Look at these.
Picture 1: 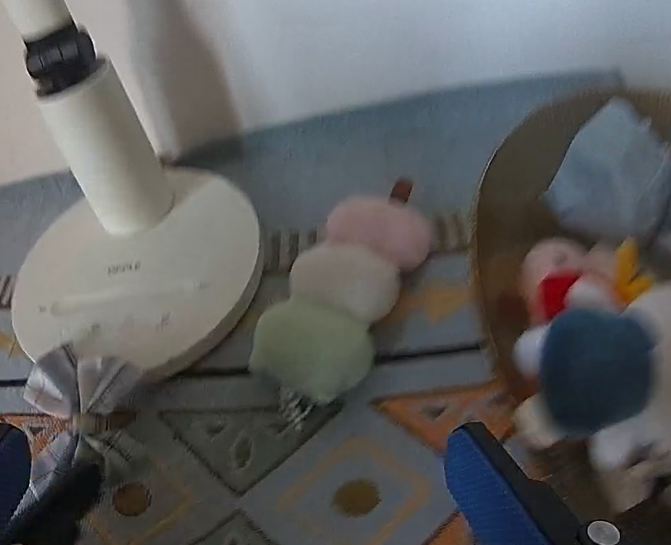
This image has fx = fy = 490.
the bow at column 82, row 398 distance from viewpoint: 19.4 cm
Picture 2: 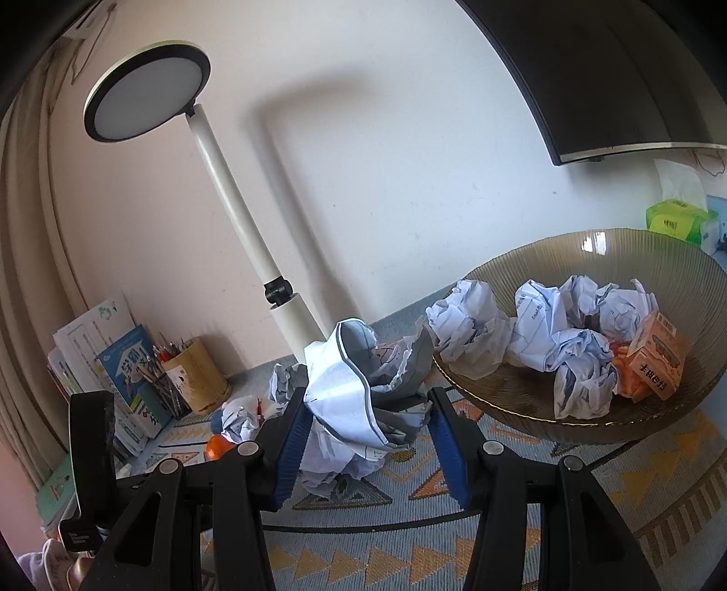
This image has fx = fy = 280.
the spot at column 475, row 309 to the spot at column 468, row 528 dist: 14.0 cm
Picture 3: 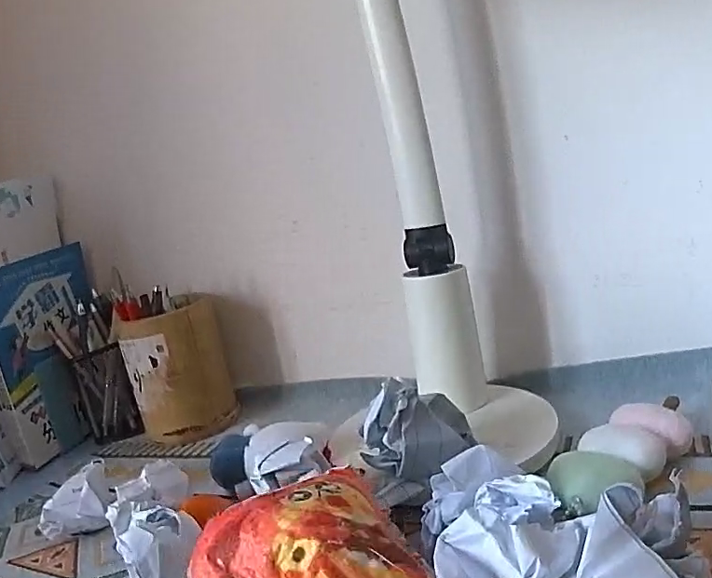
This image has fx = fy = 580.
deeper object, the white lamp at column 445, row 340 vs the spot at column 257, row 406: The spot at column 257, row 406
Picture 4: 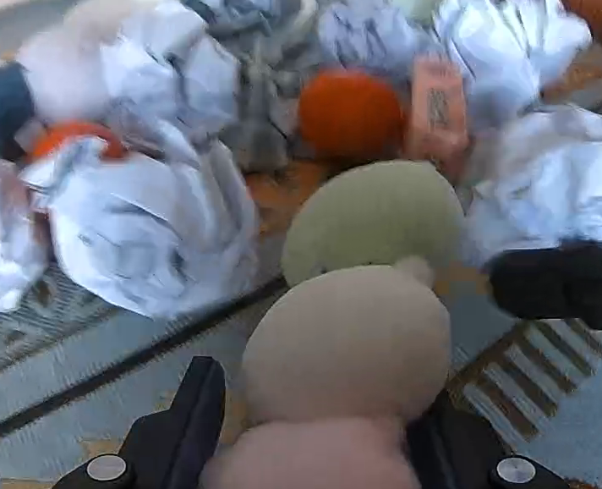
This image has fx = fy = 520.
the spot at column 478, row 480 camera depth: 7.5 cm
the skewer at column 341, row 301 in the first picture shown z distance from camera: 21.8 cm
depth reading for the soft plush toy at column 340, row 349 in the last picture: 9.6 cm
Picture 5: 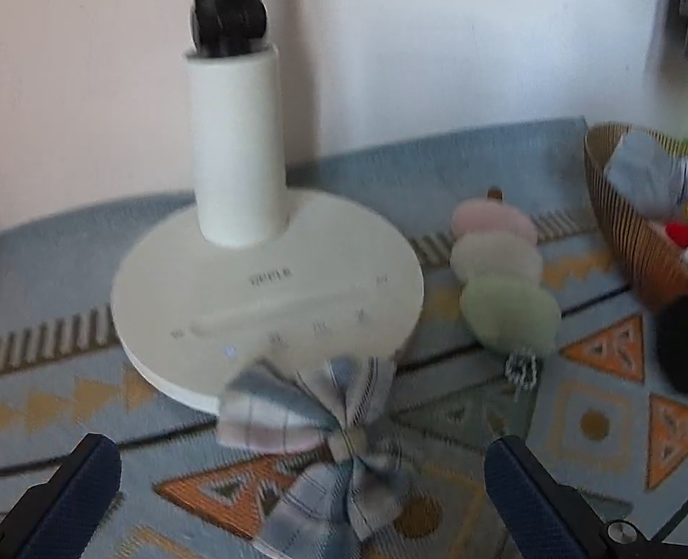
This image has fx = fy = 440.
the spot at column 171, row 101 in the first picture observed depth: 31.9 cm
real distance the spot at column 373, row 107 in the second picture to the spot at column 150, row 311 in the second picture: 54.9 cm
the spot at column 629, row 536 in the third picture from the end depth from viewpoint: 16.0 cm
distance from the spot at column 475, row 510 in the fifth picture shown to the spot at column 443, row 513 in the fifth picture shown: 1.2 cm
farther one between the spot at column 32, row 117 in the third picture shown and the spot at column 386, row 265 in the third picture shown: The spot at column 32, row 117 in the third picture shown
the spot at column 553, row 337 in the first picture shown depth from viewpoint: 13.3 cm
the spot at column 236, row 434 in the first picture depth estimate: 20.0 cm
